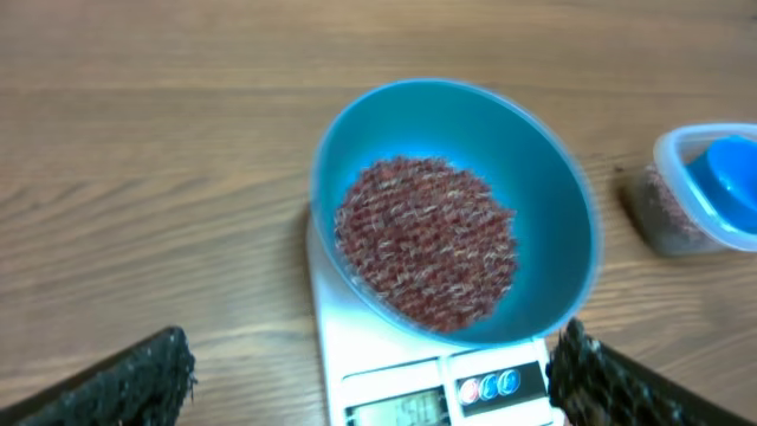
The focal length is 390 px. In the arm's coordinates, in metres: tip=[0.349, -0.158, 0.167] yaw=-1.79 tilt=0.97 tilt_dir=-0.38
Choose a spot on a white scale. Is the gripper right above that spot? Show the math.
White scale: pixel (406, 380)
Spot straight below the gripper: (315, 394)
Gap right in the picture: about 0.055 m
Gap up in the picture: about 0.008 m
Picture right, in the arm's axes = (cos(yaw), sin(yaw)) = (cos(-1.79), sin(-1.79)) = (-0.217, -0.976)
Picture up, in the arm's axes = (-sin(yaw), cos(yaw)) = (0.976, -0.217)
Move = gap right * picture right + gap up * picture up = 0.055 * (-0.217, -0.976) + 0.008 * (0.976, -0.217) = (-0.004, -0.055) m
New position = tip + move = (0.349, -0.158) + (-0.004, -0.055) = (0.345, -0.213) m
Length of the move = sqrt((-0.004)^2 + (-0.055)^2) = 0.055 m
Lined up (within 0.02 m)? 0.055 >= 0.02, so no
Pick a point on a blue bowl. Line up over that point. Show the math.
Blue bowl: pixel (424, 117)
Spot straight below the gripper: (315, 394)
Gap right in the picture: about 0.052 m
Gap up in the picture: about 0.167 m
Picture right, in the arm's axes = (cos(yaw), sin(yaw)) = (cos(-1.79), sin(-1.79)) = (-0.217, -0.976)
Picture up, in the arm's axes = (-sin(yaw), cos(yaw)) = (0.976, -0.217)
Move = gap right * picture right + gap up * picture up = 0.052 * (-0.217, -0.976) + 0.167 * (0.976, -0.217) = (0.152, -0.087) m
New position = tip + move = (0.349, -0.158) + (0.152, -0.087) = (0.501, -0.245) m
Length of the move = sqrt(0.152^2 + (-0.087)^2) = 0.175 m
Lined up already (within 0.02 m)? 0.175 >= 0.02, so no
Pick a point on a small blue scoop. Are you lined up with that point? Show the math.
Small blue scoop: pixel (724, 167)
Spot straight below the gripper: (315, 394)
Gap right in the picture: about 0.329 m
Gap up in the picture: about 0.179 m
Picture right, in the arm's axes = (cos(yaw), sin(yaw)) = (cos(-1.79), sin(-1.79)) = (-0.217, -0.976)
Picture up, in the arm's axes = (-sin(yaw), cos(yaw)) = (0.976, -0.217)
Move = gap right * picture right + gap up * picture up = 0.329 * (-0.217, -0.976) + 0.179 * (0.976, -0.217) = (0.103, -0.360) m
New position = tip + move = (0.349, -0.158) + (0.103, -0.360) = (0.452, -0.518) m
Length of the move = sqrt(0.103^2 + (-0.360)^2) = 0.374 m
Lined up (within 0.02 m)? 0.374 >= 0.02, so no
